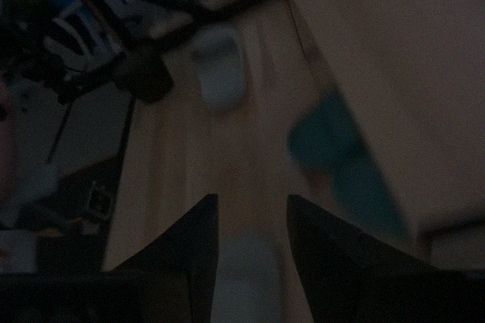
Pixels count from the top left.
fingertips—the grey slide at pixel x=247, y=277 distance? 0.221 m
